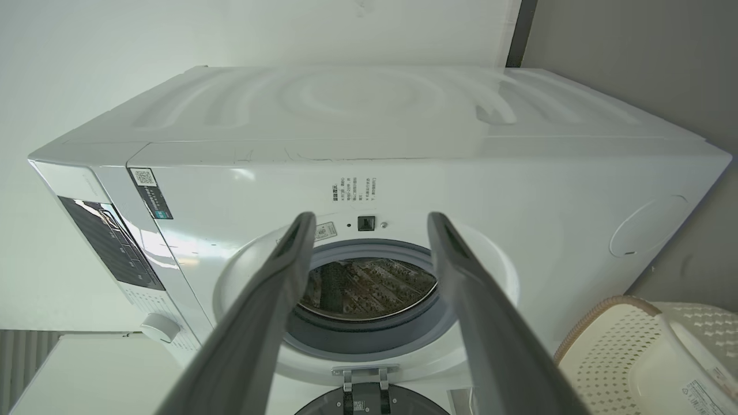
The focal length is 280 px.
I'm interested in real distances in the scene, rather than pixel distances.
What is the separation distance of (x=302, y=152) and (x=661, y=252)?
0.567 metres

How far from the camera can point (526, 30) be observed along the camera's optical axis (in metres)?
0.764

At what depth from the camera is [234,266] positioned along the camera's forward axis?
38.4 centimetres

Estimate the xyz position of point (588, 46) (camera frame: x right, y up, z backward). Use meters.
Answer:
(0.463, 0.330, -0.573)

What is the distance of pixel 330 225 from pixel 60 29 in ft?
3.108

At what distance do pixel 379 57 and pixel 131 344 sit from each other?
68.53 inches

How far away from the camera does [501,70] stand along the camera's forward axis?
729 millimetres

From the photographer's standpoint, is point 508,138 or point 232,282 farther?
point 232,282

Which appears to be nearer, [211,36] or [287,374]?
[287,374]

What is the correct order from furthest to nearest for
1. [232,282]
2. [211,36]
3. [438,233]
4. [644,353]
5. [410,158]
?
[211,36]
[644,353]
[232,282]
[410,158]
[438,233]

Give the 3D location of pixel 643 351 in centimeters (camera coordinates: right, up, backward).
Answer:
(46.7, -25.0, -45.4)

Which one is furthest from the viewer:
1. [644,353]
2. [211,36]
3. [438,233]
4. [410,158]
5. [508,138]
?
[211,36]

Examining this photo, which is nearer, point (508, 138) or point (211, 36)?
point (508, 138)

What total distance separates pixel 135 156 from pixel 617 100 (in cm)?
75.0

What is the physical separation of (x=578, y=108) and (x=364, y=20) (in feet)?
1.831

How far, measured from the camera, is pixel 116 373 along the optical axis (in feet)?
4.134

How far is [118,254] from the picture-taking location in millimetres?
364

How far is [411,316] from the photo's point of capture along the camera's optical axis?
617 mm

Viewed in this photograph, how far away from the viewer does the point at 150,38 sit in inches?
28.27

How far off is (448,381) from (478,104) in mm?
584

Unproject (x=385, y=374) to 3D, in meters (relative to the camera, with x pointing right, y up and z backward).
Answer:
(0.038, -0.362, -0.597)

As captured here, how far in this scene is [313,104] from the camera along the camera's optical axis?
0.437 metres

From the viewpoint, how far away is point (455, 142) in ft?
1.079
